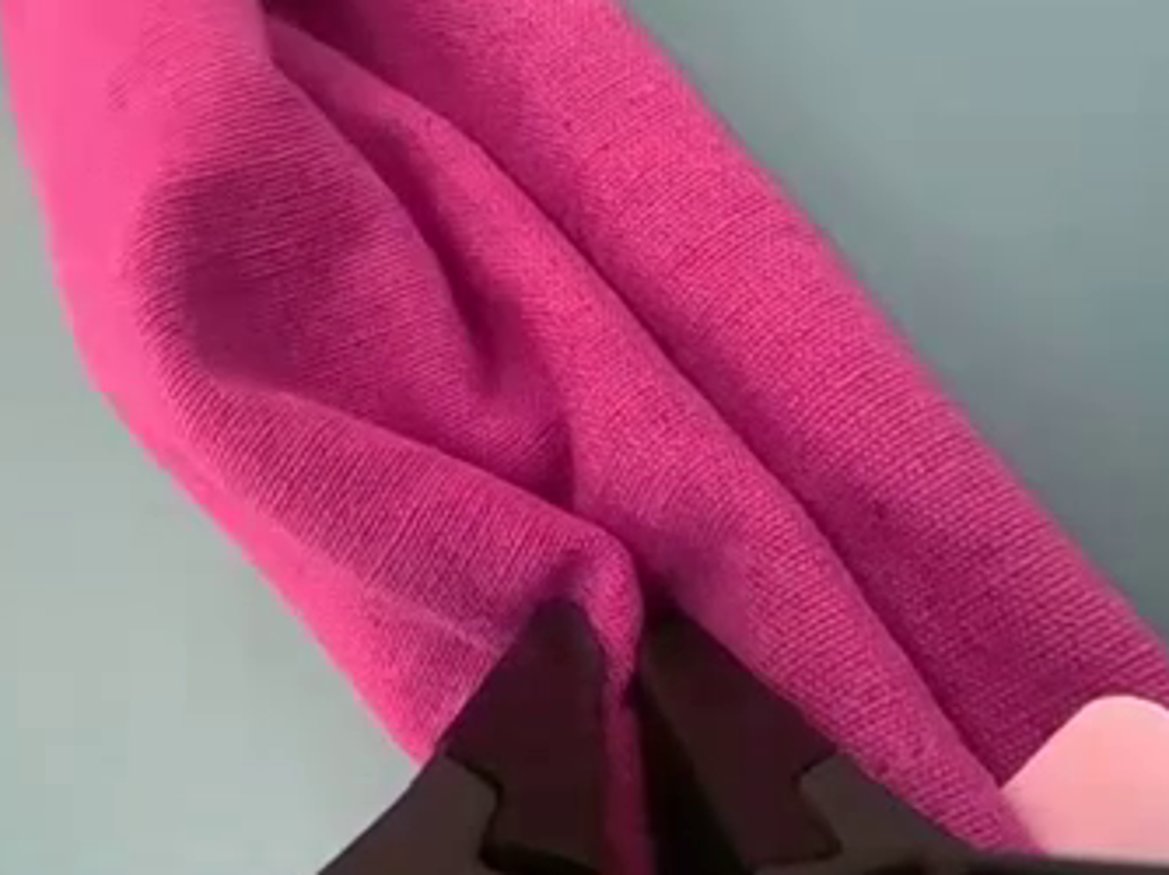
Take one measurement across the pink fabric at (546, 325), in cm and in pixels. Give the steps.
Physical span ≈ 7.1 cm
Endpoints: (261, 569), (743, 157)
Span in pixels = √((743 − 261)² + (569 − 157)²) = 634 px
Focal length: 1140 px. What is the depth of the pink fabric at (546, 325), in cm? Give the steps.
Distance from the camera = focal length × physical span ÷ span in pixels = 1140 × 7.1 ÷ 634 = 12.8 cm
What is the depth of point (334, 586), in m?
0.122
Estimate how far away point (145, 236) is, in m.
0.124
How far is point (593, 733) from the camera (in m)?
0.080
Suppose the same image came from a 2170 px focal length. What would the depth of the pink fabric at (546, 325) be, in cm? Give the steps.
Distance from the camera = focal length × physical span ÷ span in pixels = 2170 × 7.1 ÷ 634 = 24.3 cm
